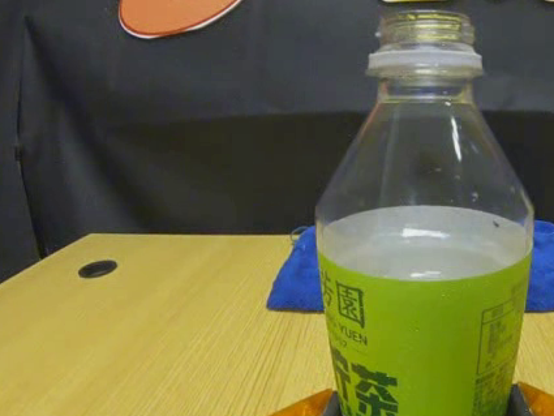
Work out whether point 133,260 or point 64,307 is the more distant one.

Point 133,260.

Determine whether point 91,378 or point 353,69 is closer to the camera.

Point 91,378.

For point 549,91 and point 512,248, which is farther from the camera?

Point 549,91.

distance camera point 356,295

0.091 m.

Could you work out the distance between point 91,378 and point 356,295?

0.269 m.

